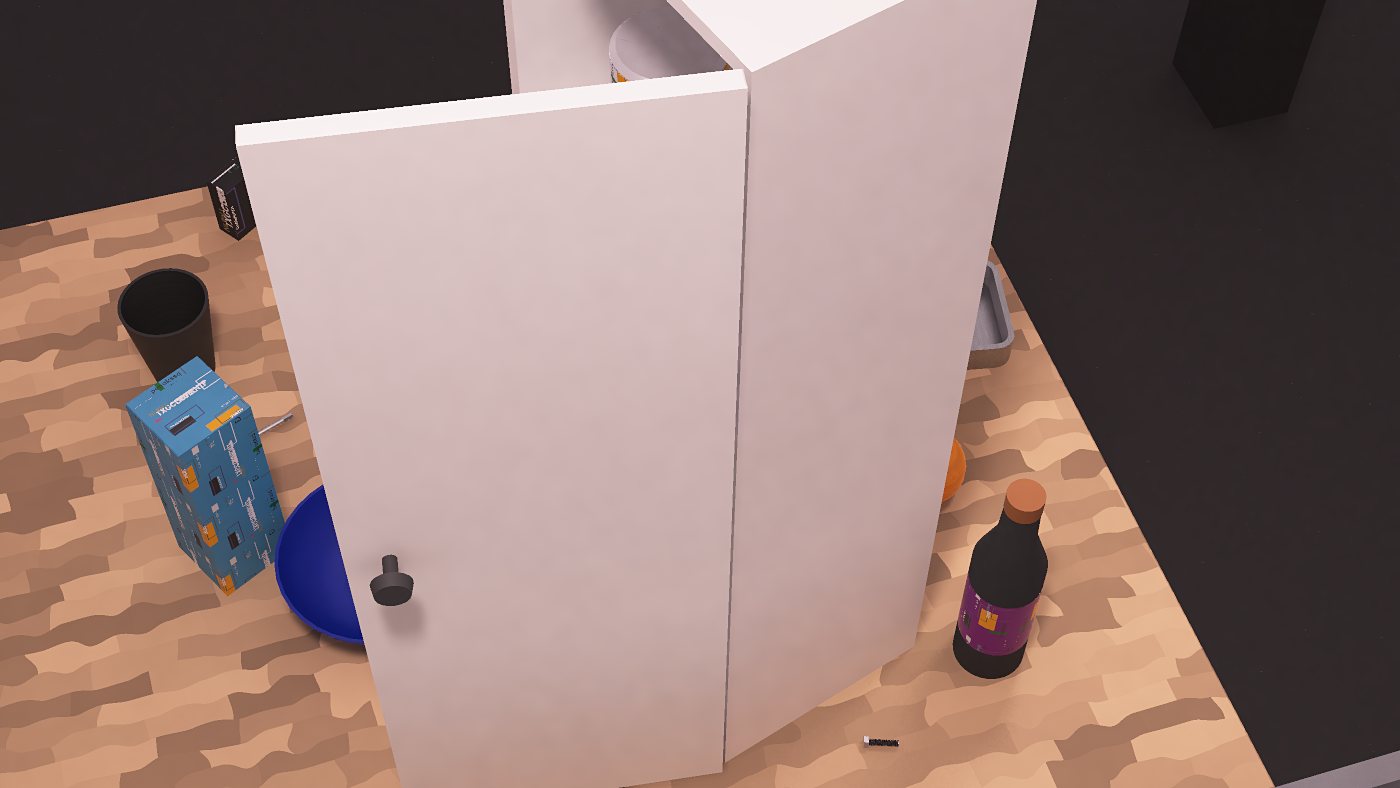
**Question:** Find which of the cup near (167, 313) and the box near (210, 473) lies farther from the camera.
**Answer:** the cup

**Question:** How far into the scene is the bottle near (1003, 587), counting from the camera? No need to be exact. Write numbers in words.
**Answer:** one hundred fifty-three centimetres

**Question:** Range to the bolt near (879, 742)? No need to be exact. Write numbers in words.
**Answer:** one hundred sixty centimetres

**Question:** Is pixel (966, 82) farther from the camera than pixel (175, 300), or is it the other way around?
**Answer:** pixel (175, 300)

**Question:** nearer the camera? pixel (146, 739) or pixel (606, 565)
**Answer:** pixel (606, 565)

**Question:** Based on this photo, what's the distance between the box near (210, 473) and the bottle near (1003, 587)? No need to be exact. Write numbers in words.
**Answer:** sixty-three centimetres

